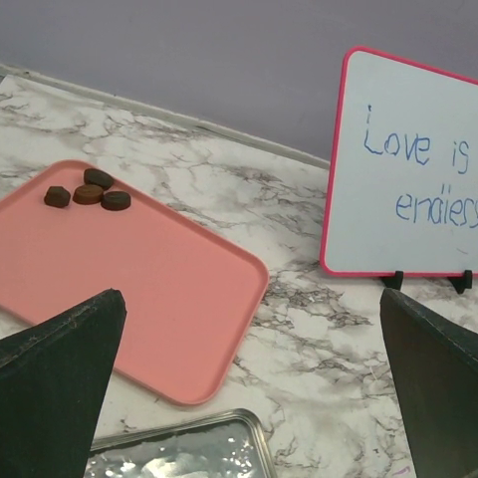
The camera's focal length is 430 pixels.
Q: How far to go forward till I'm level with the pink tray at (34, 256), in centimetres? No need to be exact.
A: approximately 20 cm
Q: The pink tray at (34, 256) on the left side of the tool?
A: yes
